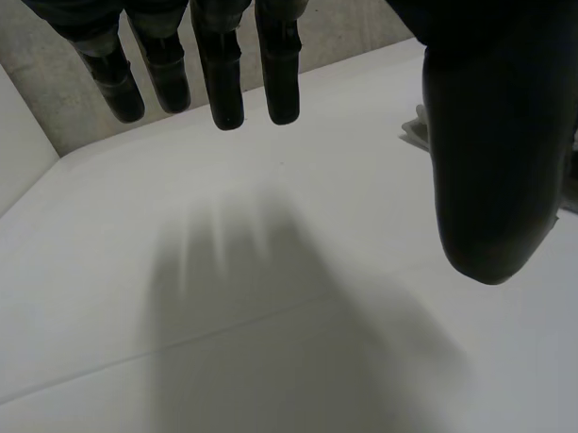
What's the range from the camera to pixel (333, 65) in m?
0.637

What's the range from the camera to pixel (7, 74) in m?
0.560

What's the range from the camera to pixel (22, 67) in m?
0.561

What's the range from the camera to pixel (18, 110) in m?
0.549

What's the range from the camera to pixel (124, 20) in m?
0.561

